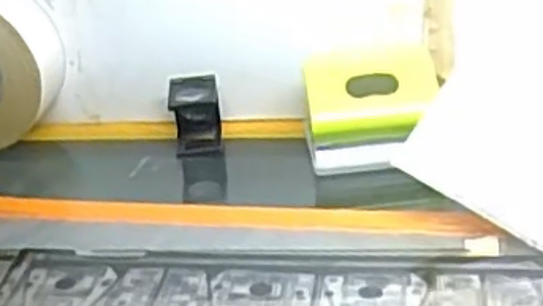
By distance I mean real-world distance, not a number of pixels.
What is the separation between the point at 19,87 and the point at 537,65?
40.5 centimetres

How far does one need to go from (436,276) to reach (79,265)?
23.2cm

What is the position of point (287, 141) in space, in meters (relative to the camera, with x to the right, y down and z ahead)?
(0.014, -0.010, 0.776)

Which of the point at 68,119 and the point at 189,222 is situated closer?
the point at 189,222

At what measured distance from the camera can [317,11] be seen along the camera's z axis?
737mm

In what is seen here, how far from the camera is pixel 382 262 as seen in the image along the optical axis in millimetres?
563

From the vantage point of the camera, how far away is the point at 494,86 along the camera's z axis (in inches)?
24.30

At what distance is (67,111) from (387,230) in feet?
1.088

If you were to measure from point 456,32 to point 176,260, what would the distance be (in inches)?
11.73

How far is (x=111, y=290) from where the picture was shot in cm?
55.6

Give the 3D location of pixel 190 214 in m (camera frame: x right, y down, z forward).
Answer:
(-0.058, 0.045, 0.636)

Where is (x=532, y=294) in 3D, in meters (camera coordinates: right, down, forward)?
(0.149, 0.081, 0.517)

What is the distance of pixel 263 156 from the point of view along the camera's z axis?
2.537 feet

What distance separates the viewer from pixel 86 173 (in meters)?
0.812

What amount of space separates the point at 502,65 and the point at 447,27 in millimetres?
82

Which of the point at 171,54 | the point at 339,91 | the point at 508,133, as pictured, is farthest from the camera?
the point at 171,54

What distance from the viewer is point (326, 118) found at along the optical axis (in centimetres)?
67.3

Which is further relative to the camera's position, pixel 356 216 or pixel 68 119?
pixel 68 119

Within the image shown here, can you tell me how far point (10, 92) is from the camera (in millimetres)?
725

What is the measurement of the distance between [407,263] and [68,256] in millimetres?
227

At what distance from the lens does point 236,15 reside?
2.443ft

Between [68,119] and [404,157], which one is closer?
[404,157]

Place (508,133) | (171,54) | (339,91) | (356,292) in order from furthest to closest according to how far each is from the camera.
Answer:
(171,54), (339,91), (508,133), (356,292)
